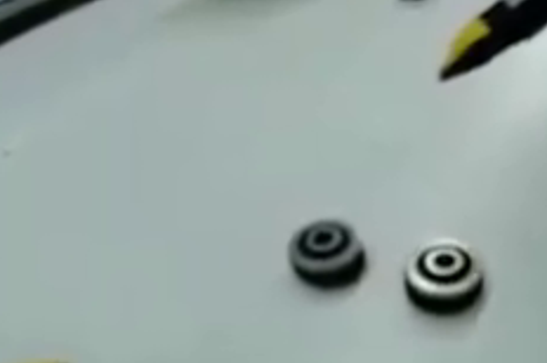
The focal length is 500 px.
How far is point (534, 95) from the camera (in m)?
0.45
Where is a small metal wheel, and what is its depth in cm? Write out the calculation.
Location: (326, 251)
Edges: (292, 259), (364, 248)
Span in pixels = √((364 - 292)² + (259 - 248)²) = 73 px
Actual span ≈ 4.1 cm
Depth = focal length · actual span / span in pixels = 500 · 4.1 / 73 = 28.1 cm
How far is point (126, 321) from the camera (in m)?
0.27
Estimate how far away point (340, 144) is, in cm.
41.2
